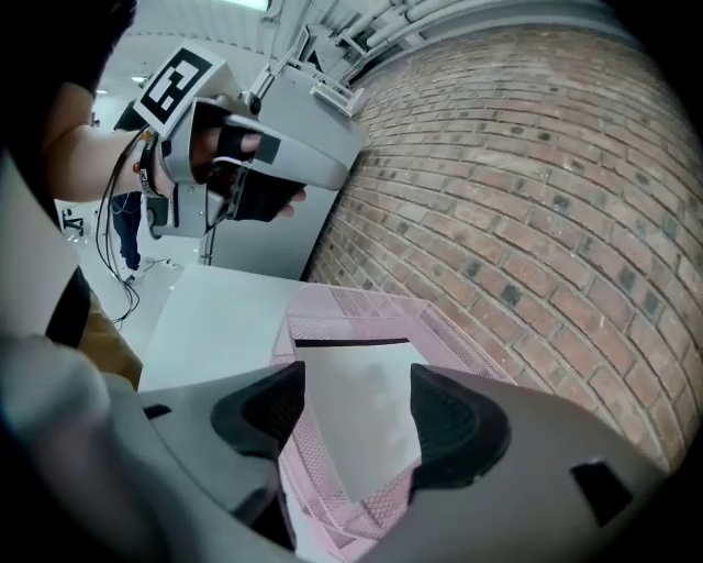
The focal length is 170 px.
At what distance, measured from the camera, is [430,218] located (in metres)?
0.445

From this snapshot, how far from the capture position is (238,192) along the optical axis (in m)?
0.138

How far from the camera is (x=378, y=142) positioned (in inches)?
27.34

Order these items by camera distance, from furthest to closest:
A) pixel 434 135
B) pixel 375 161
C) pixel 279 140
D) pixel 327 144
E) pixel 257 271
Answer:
1. pixel 257 271
2. pixel 375 161
3. pixel 327 144
4. pixel 434 135
5. pixel 279 140

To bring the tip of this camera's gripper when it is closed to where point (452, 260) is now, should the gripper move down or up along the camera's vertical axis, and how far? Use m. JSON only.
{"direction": "up", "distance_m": 0.110}

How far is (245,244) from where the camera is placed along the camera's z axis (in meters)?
0.686

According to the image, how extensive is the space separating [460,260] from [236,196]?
0.448 meters

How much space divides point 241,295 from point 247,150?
0.527 meters

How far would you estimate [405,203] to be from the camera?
521mm

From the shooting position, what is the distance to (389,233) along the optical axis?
0.565m

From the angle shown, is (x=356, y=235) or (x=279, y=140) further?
(x=356, y=235)

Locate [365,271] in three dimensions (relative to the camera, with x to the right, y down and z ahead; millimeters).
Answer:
(45, -44, 637)

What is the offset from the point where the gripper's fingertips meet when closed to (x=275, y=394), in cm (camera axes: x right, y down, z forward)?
(-2.8, -0.3, -4.5)

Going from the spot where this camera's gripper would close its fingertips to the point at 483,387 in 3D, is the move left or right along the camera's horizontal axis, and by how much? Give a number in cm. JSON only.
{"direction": "right", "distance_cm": 5.6}

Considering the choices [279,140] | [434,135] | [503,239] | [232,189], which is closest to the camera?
[279,140]

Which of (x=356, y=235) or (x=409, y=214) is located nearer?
(x=409, y=214)

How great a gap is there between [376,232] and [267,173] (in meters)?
0.548

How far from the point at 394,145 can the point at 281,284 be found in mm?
777

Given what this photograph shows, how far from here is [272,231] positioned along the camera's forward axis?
2.368ft

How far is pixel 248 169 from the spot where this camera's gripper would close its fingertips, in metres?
0.186

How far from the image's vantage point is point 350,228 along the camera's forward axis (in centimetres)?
75.4

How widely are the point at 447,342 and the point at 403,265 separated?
0.256 meters

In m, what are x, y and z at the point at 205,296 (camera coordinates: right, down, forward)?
(-0.467, 0.044, 0.421)

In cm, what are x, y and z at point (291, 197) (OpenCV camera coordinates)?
(-6.2, -8.5, 14.9)

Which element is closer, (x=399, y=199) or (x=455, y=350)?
(x=455, y=350)

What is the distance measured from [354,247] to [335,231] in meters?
0.219

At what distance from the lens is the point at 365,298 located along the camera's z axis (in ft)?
0.799
